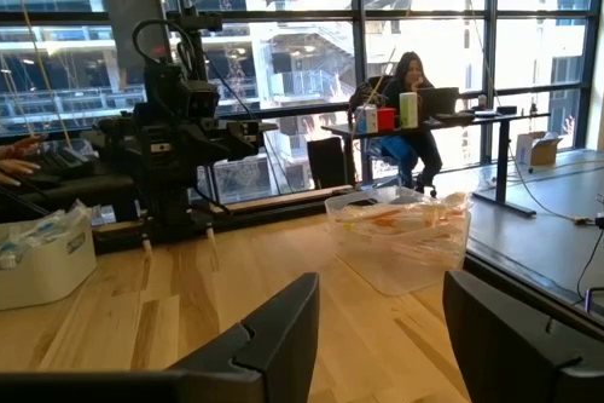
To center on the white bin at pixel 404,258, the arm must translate right.
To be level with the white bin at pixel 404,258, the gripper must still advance 33cm.
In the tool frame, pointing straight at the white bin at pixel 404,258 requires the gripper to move down.
